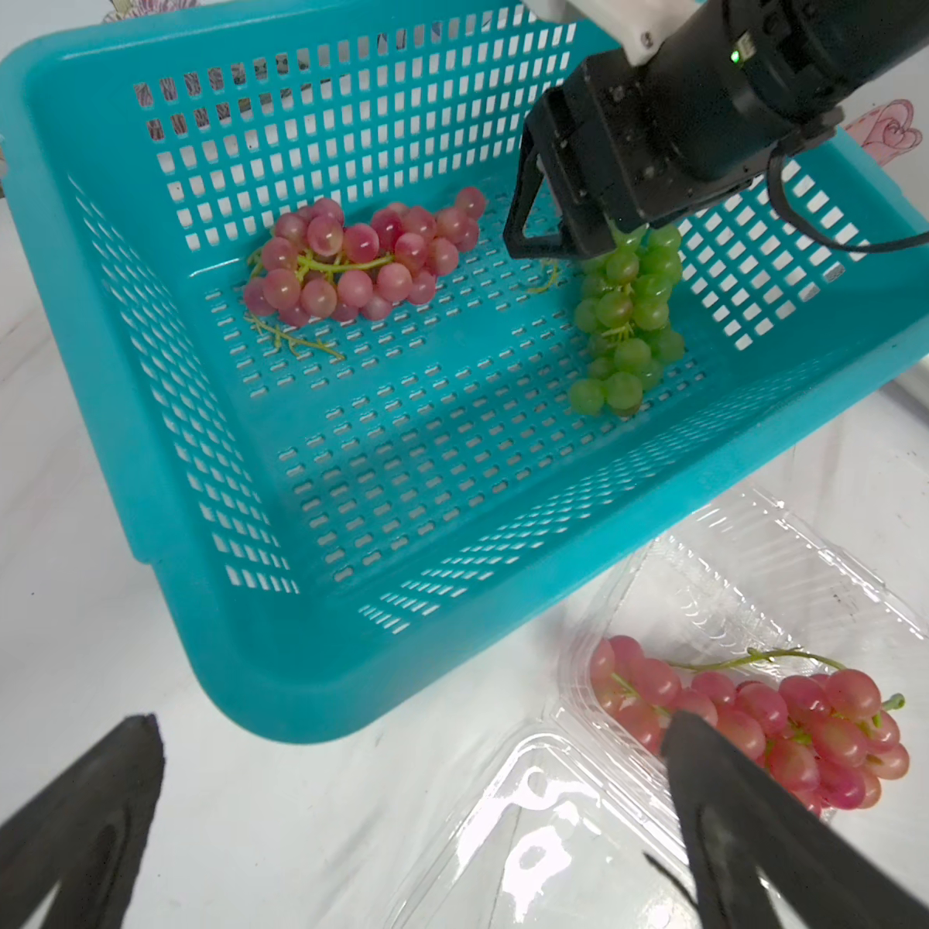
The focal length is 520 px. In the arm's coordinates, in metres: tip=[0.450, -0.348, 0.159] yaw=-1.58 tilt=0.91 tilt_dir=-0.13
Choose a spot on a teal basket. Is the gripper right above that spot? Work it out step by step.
Teal basket: pixel (289, 690)
Where the gripper would land: (365, 723)
Offset right in the picture ≈ -0.026 m
Offset up in the picture ≈ 0.010 m
Picture right, in the arm's axes = (cos(yaw), sin(yaw)) = (cos(-1.58), sin(-1.58)) = (-0.009, -1.000)
Picture up, in the arm's axes = (-sin(yaw), cos(yaw)) = (1.000, -0.009)
Move = offset right · picture right + offset up · picture up = -0.026 · (-0.009, -1.000) + 0.010 · (1.000, -0.009) = (0.010, 0.026) m
Goal = tip + move = (0.450, -0.348) + (0.010, 0.026) = (0.460, -0.322) m
Distance to move = √(0.010² + 0.026²) = 0.028 m
Lined up (within 0.02 m)? 0.028 ≥ 0.02, so no
